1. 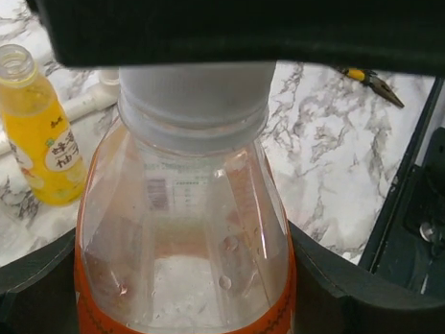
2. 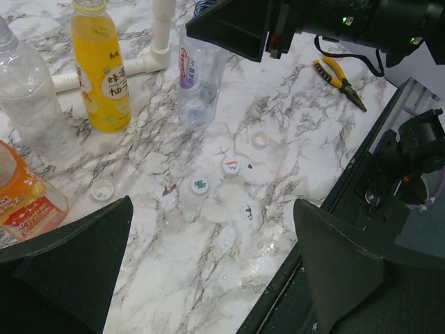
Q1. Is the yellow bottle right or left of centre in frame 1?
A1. left

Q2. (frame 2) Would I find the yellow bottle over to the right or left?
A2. left

